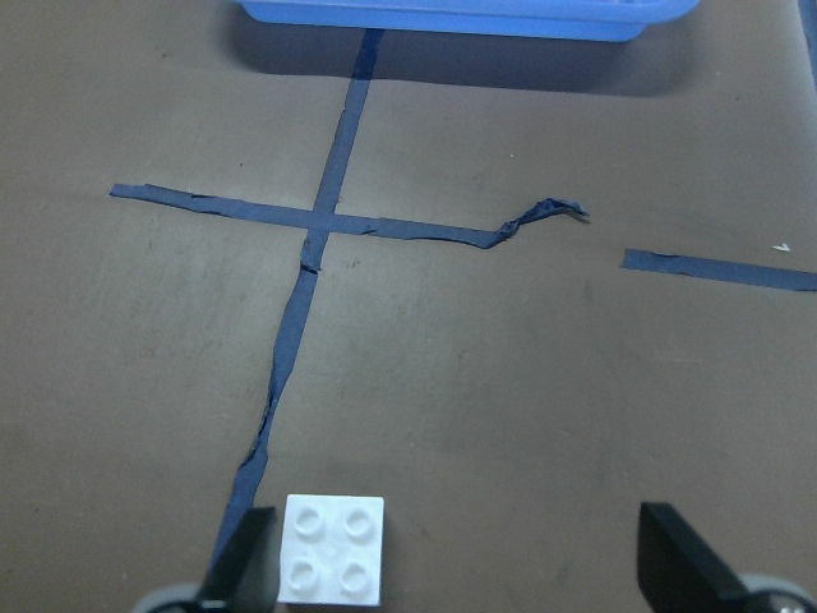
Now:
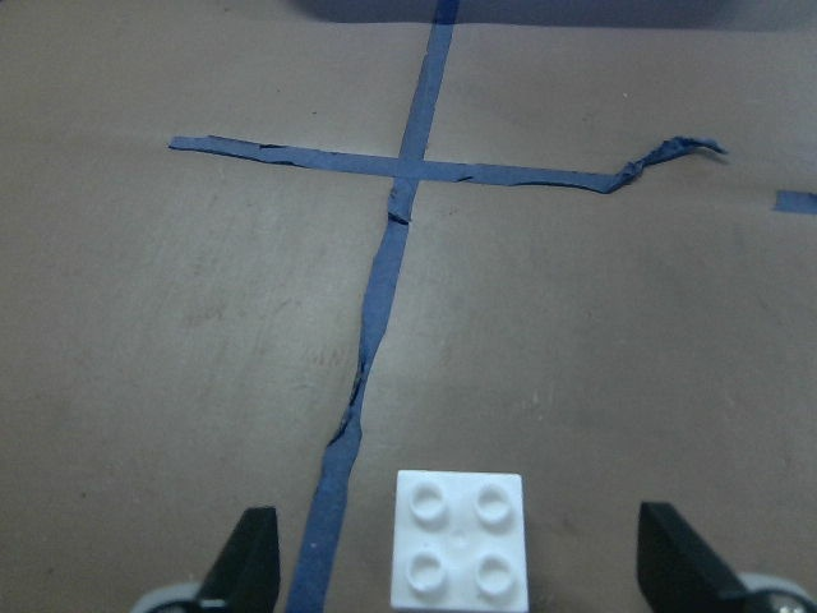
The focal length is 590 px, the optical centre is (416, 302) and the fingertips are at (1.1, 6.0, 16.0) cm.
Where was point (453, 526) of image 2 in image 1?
[327, 539]
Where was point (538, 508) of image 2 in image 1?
[403, 520]
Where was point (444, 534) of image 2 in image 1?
[320, 545]
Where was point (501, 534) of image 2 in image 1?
[363, 544]
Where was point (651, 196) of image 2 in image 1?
[522, 252]
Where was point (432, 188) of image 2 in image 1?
[340, 240]
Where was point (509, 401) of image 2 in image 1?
[389, 431]
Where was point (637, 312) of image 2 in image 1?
[499, 355]
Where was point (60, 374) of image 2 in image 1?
[14, 405]
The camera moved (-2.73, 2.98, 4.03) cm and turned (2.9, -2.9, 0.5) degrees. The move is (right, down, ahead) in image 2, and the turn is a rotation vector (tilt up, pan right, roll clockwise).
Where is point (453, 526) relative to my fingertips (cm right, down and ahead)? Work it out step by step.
In image 1: (327, 539)
Lens distortion: small
Corrected for the turn = (327, 539) rotated by (-2.9, 2.9, -0.5) degrees = (358, 573)
Shift in x = 358 - 453 = -95 px
Pixels from centre = 358 - 416 = -58 px
Depth = (focal length * move right - pixels from centre * move ahead) / shift = (590 * (-2.73) - (-58) * 4.03) / (-95) = (-1610.7 - (-233.74)) / (-95) = -1376.96 / (-95) = 14.5 cm
Right of the camera = (x - centre x) * depth / focal length = (453 - 416) * 14.5 / 590 = 0.9 cm
Down from the camera = (y - centre y) * depth / focal length = (526 - 302) * 14.5 / 590 = 5.5 cm
Offset = (right, down, depth) - fingertips = (0.9, 5.5, 14.5) - (1.1, 6.0, 16.0) = (-0.2, -0.5, -1.5) cm
Would closing now pinch that exact spot? yes
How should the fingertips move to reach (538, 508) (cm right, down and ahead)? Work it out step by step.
In image 1: (403, 520)
Lens distortion: small
Corrected for the turn = (403, 520) rotated by (-2.9, 2.9, -0.5) degrees = (435, 555)
Shift in x = 435 - 538 = -103 px
Pixels from centre = 435 - 416 = 19 px
Depth = (focal length * move right - pixels from centre * move ahead) / shift = (590 * (-2.73) - 19 * 4.03) / (-103) = (-1610.7 - 76.57) / (-103) = -1687.27 / (-103) = 16.4 cm
Right of the camera = (x - centre x) * depth / focal length = (538 - 416) * 16.4 / 590 = 3.4 cm
Down from the camera = (y - centre y) * depth / focal length = (508 - 302) * 16.4 / 590 = 5.7 cm
Offset = (right, down, depth) - fingertips = (3.4, 5.7, 16.4) - (1.1, 6.0, 16.0) = (2.3, -0.3, 0.4) cm
Would closing now pinch that exact spot? maybe
